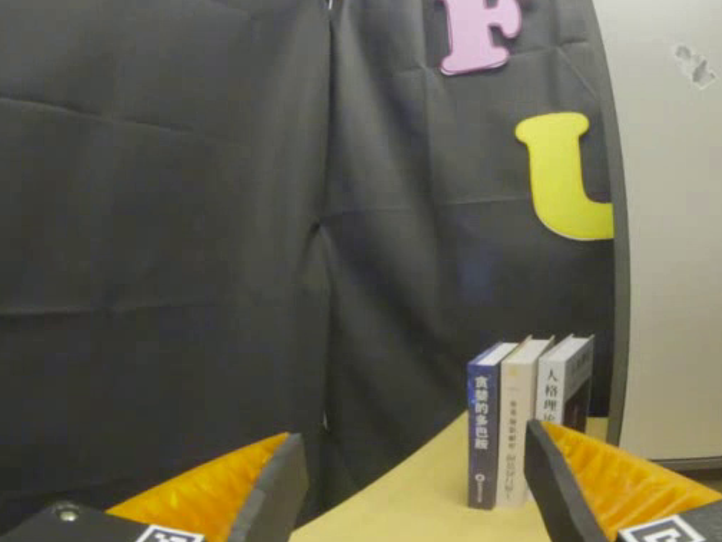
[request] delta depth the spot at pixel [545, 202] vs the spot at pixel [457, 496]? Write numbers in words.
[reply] thirty-seven centimetres
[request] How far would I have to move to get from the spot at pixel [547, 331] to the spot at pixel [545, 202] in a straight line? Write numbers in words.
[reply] thirty-three centimetres
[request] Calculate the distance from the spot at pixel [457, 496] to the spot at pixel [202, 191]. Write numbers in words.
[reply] seventy-four centimetres
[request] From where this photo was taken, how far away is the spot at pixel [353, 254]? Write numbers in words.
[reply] one hundred thirteen centimetres
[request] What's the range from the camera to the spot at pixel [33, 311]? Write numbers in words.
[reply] fifty-nine centimetres
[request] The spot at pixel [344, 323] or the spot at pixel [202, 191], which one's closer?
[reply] the spot at pixel [202, 191]
